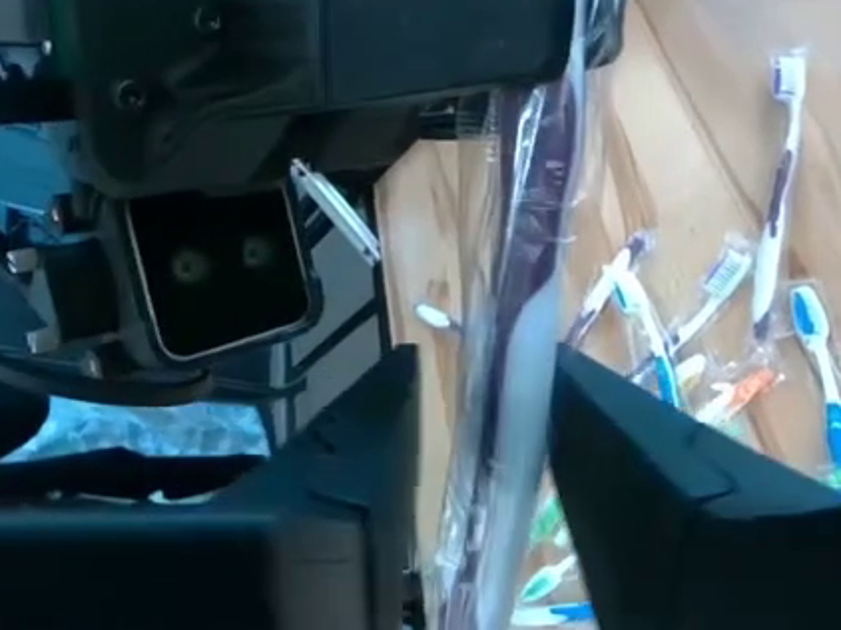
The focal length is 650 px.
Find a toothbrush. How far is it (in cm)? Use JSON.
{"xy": [790, 62], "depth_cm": 40.7}
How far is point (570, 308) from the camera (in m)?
0.503
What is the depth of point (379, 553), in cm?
6.5
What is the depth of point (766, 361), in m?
0.374
